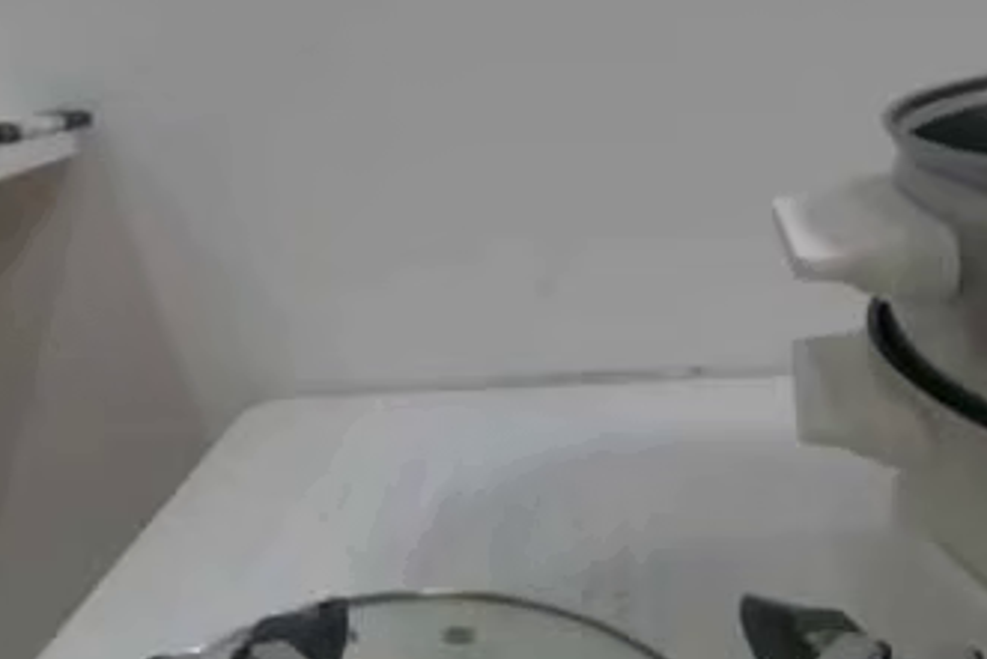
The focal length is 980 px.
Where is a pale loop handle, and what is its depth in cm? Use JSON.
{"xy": [866, 240], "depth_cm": 28.6}
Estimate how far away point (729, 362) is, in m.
0.69
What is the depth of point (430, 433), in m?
0.66
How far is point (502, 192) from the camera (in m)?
0.67
